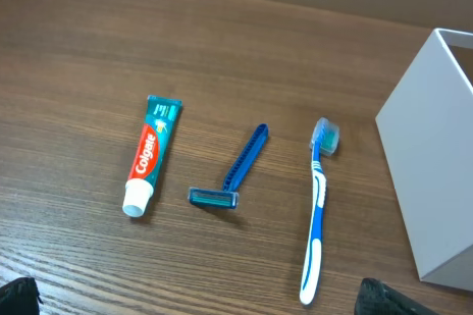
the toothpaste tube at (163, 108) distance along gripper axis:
24.7cm
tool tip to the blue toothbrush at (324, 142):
25.6cm
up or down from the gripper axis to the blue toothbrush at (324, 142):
down
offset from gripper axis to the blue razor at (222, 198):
right 1.8cm; down 5.6cm
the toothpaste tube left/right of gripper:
left
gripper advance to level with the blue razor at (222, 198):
15.4cm
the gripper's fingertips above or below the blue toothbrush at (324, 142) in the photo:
below
